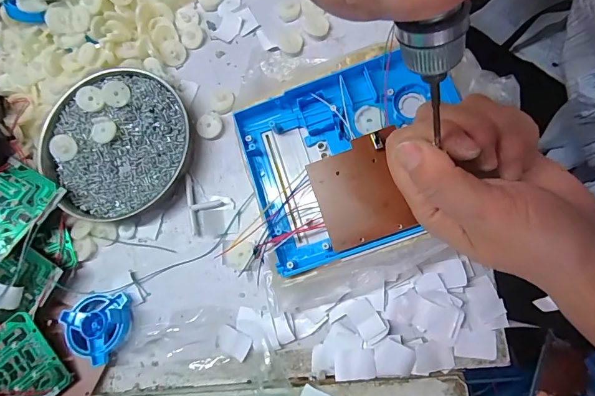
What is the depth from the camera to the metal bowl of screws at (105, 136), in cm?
34.6
